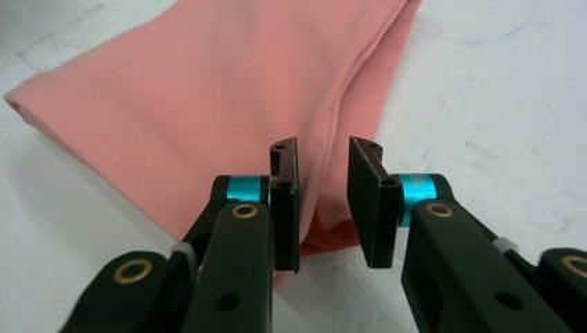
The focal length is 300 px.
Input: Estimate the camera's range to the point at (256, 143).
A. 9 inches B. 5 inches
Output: B. 5 inches
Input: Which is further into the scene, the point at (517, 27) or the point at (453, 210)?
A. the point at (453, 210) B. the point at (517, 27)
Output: B. the point at (517, 27)
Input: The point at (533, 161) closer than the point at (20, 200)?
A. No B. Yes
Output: B. Yes
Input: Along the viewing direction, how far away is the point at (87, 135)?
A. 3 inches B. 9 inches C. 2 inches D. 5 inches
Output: D. 5 inches
